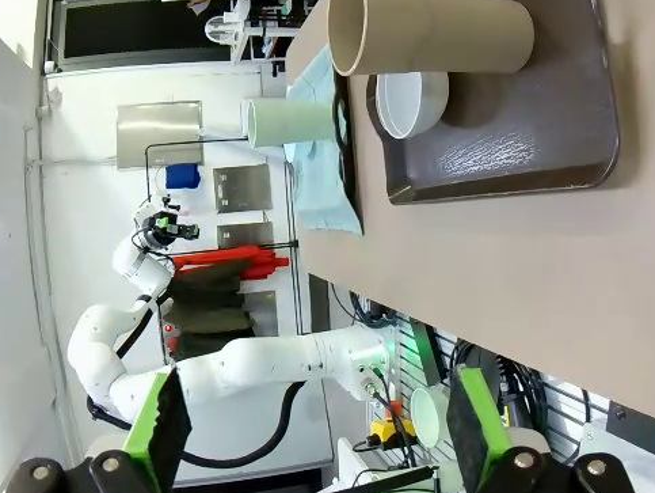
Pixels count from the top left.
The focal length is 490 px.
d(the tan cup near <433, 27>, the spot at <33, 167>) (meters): 4.06
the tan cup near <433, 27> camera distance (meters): 0.32
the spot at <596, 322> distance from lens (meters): 0.34
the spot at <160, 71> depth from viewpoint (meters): 3.98
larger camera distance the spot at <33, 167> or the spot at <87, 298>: spot at <87, 298>
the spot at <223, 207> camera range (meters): 4.36
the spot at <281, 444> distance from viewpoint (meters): 4.40
